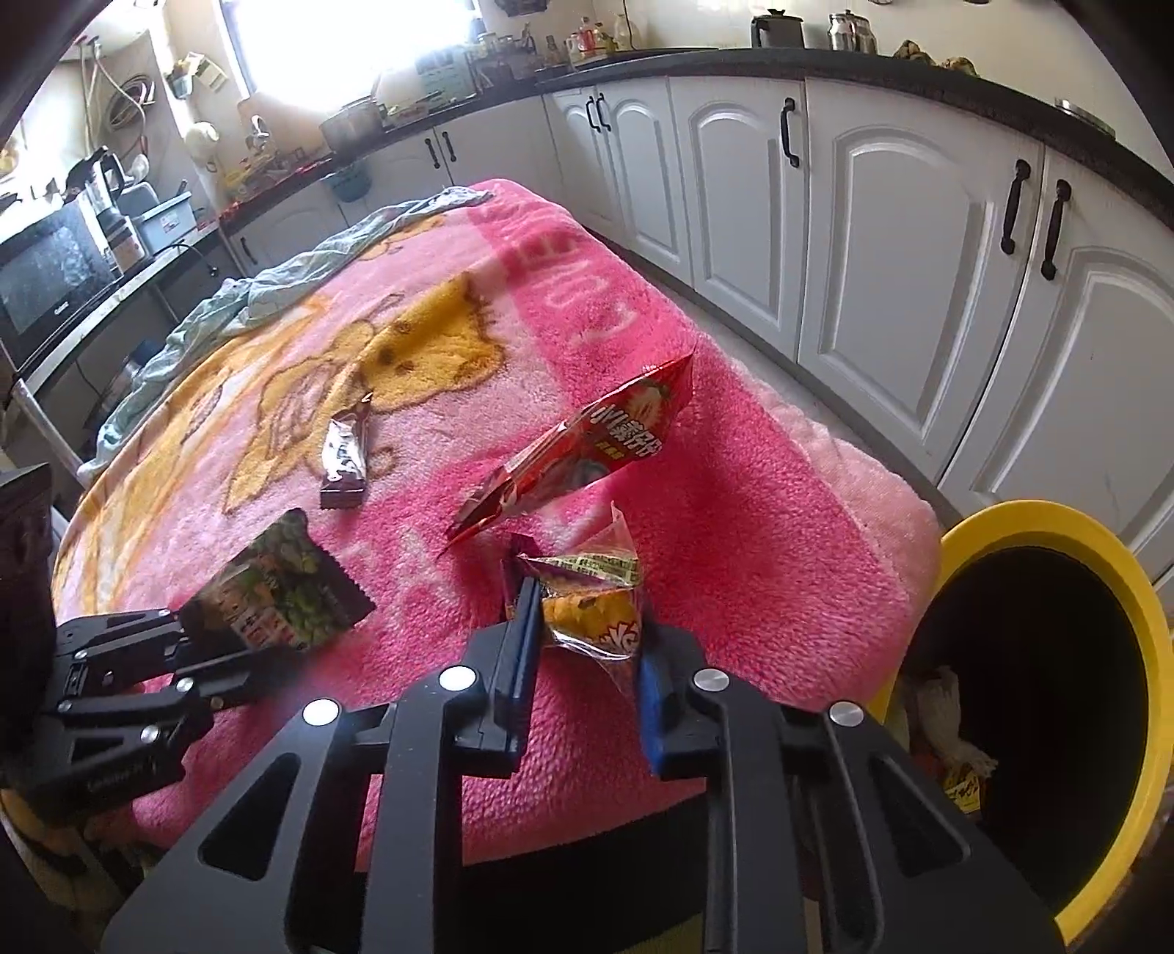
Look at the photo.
* **viewer distance to the light blue cloth (inches):** 19
* **the red wrapper @ (617, 428) end-to-end length (inches):** 4
* **the red wrapper @ (617, 428) physical width (inches):** 1
* **depth reading for the red wrapper @ (617, 428) (inches):** 6
* **range the light blue cloth @ (242, 306) to the red wrapper @ (617, 428) (inches):** 25
